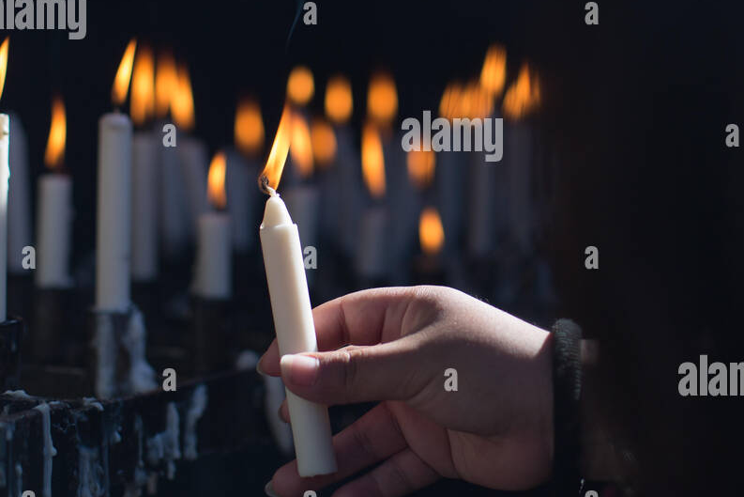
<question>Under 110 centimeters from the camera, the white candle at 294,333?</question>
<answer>yep</answer>
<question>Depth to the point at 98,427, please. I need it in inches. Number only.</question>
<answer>28</answer>
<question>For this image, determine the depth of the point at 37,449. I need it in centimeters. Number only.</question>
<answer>67</answer>
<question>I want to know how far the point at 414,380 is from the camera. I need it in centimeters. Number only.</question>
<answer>76</answer>
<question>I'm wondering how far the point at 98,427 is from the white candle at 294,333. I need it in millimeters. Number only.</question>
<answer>138</answer>
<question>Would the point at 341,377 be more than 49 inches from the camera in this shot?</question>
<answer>nope</answer>
